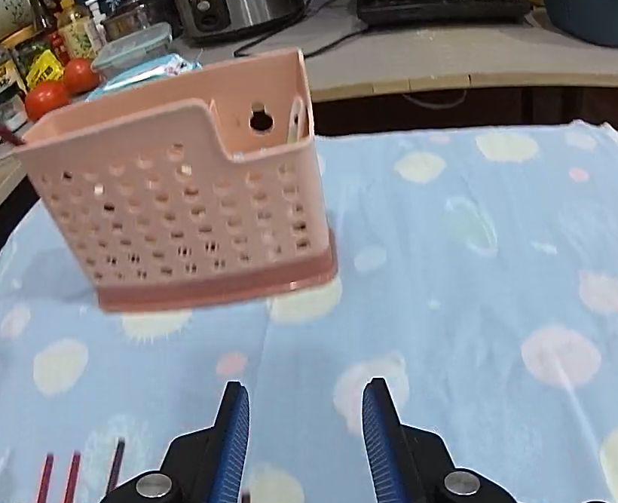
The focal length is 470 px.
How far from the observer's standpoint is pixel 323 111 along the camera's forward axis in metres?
0.56

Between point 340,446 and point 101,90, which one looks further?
point 101,90

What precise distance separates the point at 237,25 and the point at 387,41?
0.957 ft

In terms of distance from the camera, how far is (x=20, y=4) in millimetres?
919

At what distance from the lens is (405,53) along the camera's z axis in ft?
1.90

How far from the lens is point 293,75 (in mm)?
279

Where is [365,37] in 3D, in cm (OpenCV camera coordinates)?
(8.6, -32.9, 66.2)

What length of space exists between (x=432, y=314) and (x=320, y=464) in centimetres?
11.4

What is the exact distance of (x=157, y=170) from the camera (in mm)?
253

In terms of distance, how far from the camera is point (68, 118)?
28.9 centimetres

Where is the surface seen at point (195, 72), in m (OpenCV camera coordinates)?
(-0.072, -0.116, 0.279)

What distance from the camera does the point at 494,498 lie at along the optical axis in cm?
6.8

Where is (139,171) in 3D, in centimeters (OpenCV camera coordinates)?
(-9.7, -4.7, 25.3)

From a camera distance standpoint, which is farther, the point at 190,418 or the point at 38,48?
the point at 38,48

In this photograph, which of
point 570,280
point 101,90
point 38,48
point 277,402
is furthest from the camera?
point 38,48

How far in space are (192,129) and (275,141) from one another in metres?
0.08

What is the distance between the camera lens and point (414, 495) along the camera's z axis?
2.85 inches

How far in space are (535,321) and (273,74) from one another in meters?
0.22

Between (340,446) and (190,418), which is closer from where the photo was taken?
(340,446)

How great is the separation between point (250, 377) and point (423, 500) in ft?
0.67

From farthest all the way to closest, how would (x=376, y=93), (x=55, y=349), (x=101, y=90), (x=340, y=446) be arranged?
(x=101, y=90)
(x=376, y=93)
(x=55, y=349)
(x=340, y=446)

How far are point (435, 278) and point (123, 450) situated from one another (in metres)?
0.22

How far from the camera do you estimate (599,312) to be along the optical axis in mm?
250
